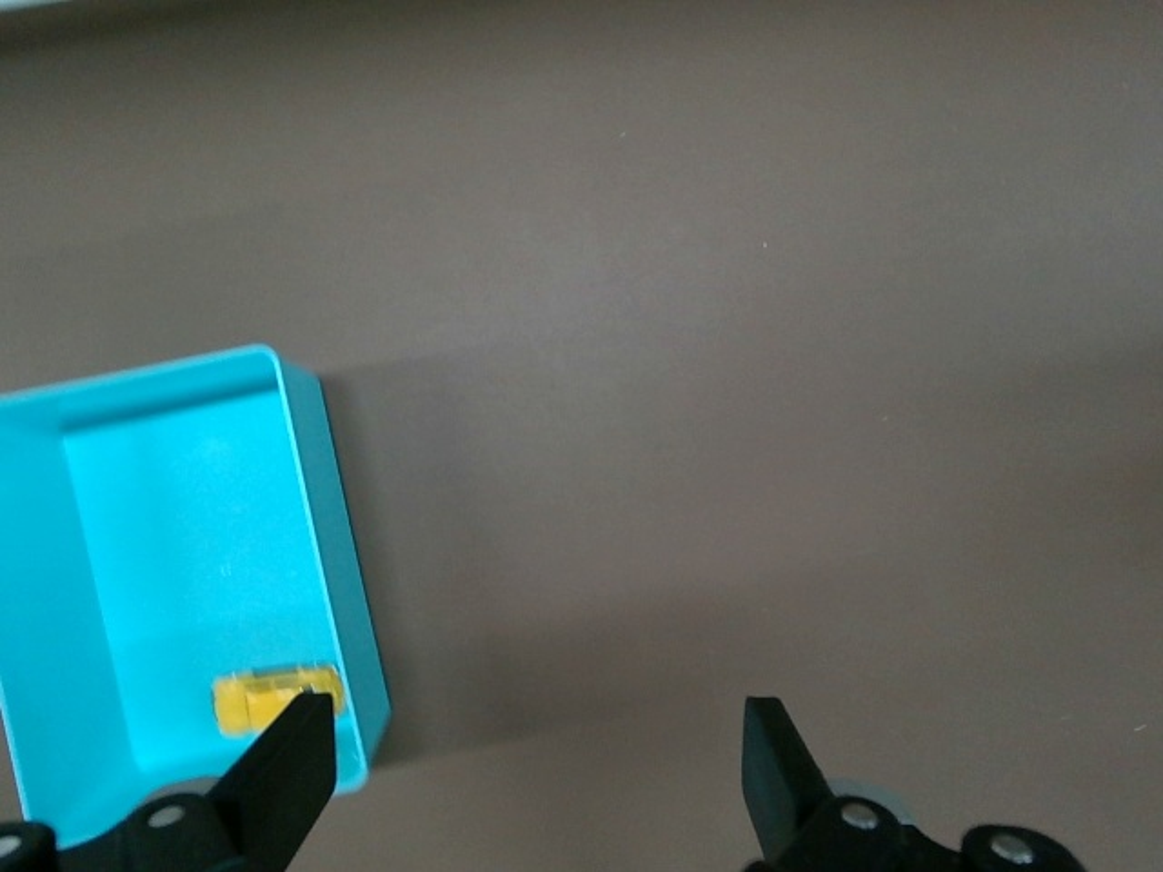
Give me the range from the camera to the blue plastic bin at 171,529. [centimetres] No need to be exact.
58cm.
